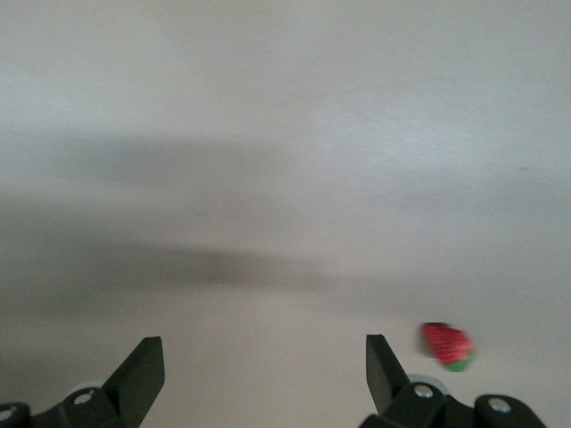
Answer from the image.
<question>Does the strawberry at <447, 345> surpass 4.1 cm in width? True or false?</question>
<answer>false</answer>
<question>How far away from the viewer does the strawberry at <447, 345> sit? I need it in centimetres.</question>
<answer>26.4 cm</answer>
